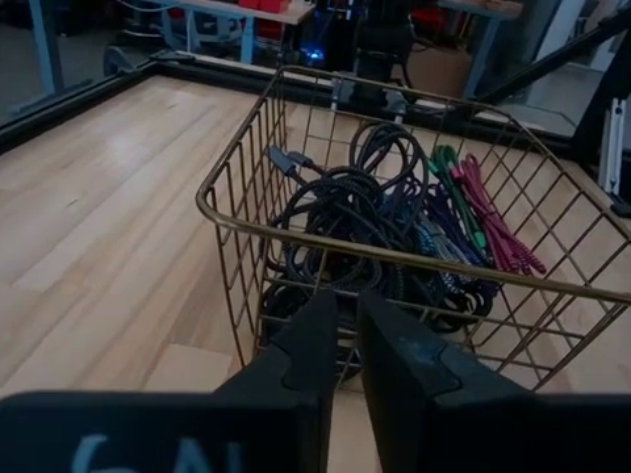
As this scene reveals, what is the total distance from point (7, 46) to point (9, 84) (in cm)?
98.7

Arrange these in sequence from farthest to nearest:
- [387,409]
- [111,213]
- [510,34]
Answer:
[510,34] > [111,213] > [387,409]

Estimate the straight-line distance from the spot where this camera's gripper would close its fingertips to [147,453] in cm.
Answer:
7.8

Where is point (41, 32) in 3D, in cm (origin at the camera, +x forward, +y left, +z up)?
(255.8, 166.1, 123.9)

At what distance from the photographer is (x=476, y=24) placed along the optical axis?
91.14 inches

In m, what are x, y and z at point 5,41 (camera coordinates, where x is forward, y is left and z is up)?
(3.710, 2.722, 1.717)

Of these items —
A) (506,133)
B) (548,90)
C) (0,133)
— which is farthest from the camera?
(548,90)

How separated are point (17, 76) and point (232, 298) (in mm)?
3676

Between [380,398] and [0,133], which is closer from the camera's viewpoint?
[380,398]

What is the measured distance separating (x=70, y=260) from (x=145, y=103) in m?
0.369

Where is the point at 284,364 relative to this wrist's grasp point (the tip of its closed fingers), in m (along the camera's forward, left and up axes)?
(-0.043, 0.015, 0.000)

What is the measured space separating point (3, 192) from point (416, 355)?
428mm

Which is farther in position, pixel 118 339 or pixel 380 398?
pixel 118 339

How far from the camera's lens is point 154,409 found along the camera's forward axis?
34mm

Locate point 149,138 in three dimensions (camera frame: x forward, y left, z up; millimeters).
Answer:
(519, 203, 120)

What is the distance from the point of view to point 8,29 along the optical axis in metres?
3.989

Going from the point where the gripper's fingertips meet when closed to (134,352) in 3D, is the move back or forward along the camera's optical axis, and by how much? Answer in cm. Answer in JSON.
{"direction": "forward", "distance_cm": 15.3}

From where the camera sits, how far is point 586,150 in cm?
70.0

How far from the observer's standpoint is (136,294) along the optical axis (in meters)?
0.302

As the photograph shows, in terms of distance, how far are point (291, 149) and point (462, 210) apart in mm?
281

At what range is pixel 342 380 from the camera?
26.6 cm

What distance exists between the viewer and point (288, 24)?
2.088m

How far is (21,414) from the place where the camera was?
0.111 feet

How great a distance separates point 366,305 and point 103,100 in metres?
0.620

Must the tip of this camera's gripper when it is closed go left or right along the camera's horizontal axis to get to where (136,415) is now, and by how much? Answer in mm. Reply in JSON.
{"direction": "left", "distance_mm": 24}

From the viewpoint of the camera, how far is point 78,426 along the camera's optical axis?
34 mm

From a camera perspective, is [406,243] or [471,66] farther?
[471,66]
